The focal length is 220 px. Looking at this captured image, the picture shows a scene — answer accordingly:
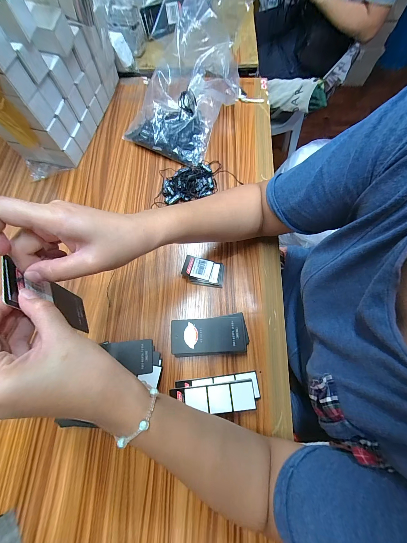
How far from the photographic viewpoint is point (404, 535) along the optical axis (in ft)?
0.431

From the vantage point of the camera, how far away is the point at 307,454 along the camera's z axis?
21.6 cm

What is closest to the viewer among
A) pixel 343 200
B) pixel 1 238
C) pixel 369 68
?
pixel 1 238

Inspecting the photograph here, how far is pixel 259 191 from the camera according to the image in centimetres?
32.0

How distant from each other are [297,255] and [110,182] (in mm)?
427

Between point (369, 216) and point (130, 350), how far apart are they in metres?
0.338

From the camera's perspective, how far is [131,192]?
440 mm

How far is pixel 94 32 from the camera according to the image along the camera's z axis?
0.414 metres

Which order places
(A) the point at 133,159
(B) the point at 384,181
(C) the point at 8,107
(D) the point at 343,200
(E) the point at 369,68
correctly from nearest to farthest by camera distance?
1. (B) the point at 384,181
2. (D) the point at 343,200
3. (C) the point at 8,107
4. (A) the point at 133,159
5. (E) the point at 369,68

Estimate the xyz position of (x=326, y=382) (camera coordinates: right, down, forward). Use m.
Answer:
(0.120, 0.107, 0.212)

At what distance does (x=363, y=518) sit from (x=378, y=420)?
0.064m

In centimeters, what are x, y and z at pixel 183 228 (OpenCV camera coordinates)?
(-2.2, -4.8, 24.1)

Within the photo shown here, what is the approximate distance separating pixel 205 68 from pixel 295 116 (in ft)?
2.687

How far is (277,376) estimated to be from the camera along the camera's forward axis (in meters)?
0.334

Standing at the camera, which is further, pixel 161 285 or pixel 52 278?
pixel 161 285

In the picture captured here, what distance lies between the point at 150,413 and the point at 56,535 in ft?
1.005

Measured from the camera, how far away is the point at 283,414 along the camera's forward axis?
316 millimetres

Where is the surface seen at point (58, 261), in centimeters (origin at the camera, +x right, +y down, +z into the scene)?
(-11.6, -0.8, 17.6)

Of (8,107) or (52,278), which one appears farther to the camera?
(8,107)

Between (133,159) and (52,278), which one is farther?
(133,159)

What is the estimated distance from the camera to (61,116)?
0.400m

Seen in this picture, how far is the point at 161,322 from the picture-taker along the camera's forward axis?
359 millimetres

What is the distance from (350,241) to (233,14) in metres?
0.774
